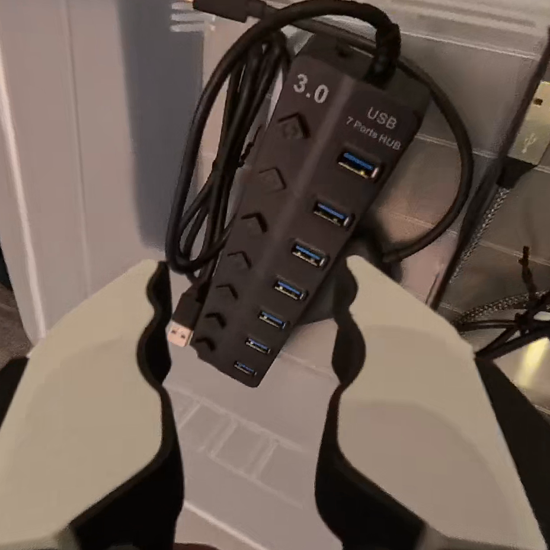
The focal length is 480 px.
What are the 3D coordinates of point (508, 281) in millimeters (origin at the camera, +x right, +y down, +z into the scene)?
(98, 4, 209)

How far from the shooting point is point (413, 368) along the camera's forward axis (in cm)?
8.9

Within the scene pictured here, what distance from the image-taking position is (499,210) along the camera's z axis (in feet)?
0.649

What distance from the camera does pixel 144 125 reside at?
253 mm

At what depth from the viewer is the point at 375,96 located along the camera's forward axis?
151 millimetres

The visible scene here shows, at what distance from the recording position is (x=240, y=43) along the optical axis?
15.9 cm

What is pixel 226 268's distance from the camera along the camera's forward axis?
218 mm

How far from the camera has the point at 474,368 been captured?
0.089 metres

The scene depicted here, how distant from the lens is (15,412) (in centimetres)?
7.6

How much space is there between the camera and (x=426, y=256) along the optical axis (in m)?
0.219
